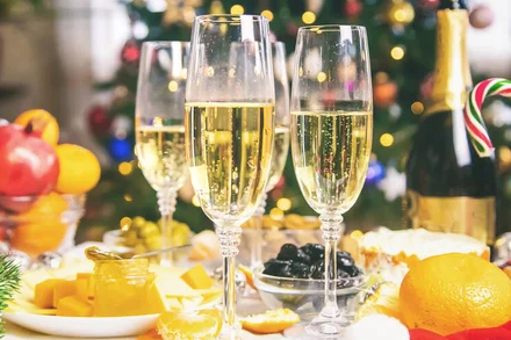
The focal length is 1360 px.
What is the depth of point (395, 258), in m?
1.132
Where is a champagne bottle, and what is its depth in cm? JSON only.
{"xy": [448, 145], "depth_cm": 136.3}
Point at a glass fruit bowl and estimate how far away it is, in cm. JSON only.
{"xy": [18, 218], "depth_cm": 127.4}
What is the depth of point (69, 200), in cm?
131.0
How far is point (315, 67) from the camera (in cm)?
101.5
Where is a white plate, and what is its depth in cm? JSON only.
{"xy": [84, 325], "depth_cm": 100.0}
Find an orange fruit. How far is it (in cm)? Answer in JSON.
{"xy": [455, 294], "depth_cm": 96.5}
